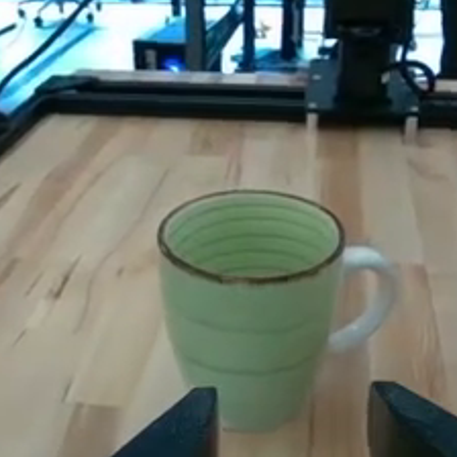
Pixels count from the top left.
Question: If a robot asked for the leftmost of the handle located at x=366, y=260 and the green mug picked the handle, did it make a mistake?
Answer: yes

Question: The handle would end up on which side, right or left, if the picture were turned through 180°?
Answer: left

